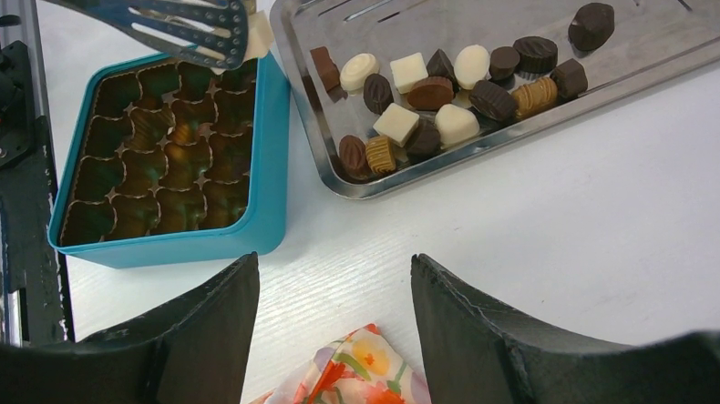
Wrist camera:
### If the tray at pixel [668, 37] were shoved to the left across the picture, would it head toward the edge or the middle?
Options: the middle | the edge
the middle

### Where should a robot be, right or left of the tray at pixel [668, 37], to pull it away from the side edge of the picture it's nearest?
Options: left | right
left

